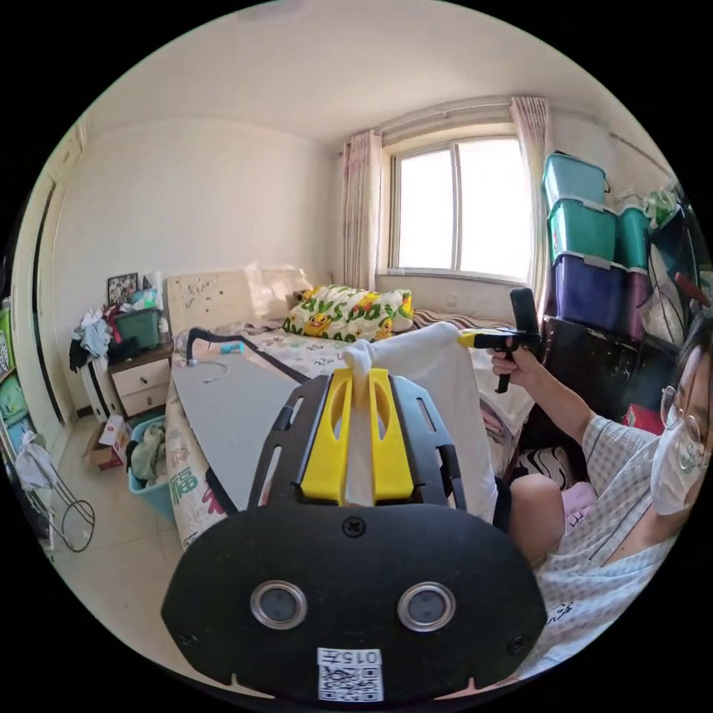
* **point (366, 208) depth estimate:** 206 centimetres
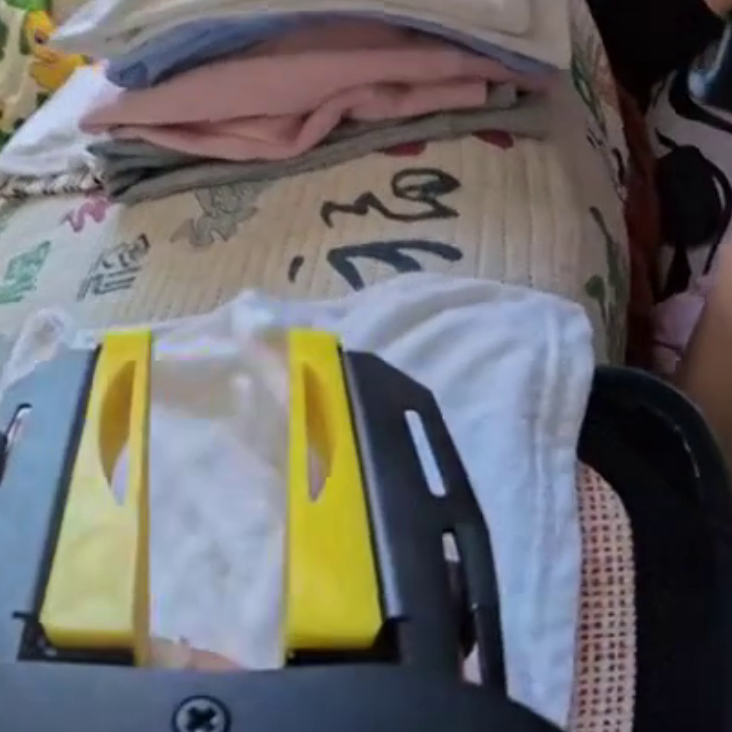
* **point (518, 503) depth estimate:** 19 centimetres
